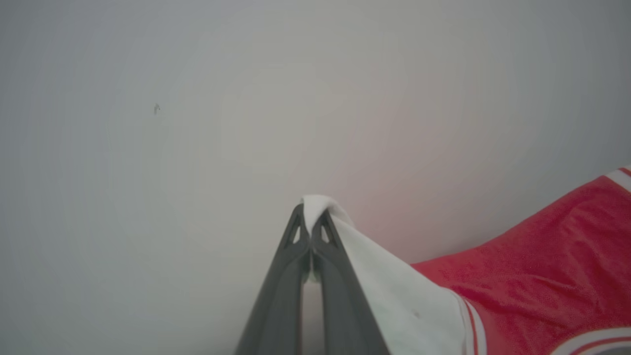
Who's closer to the camera, the surface at (x=274, y=306) or the surface at (x=447, y=40)?
The surface at (x=274, y=306) is nearer.

distance the surface at (x=447, y=40) and the surface at (x=274, y=306)
Answer in inches.
My estimate is 14.8 inches.

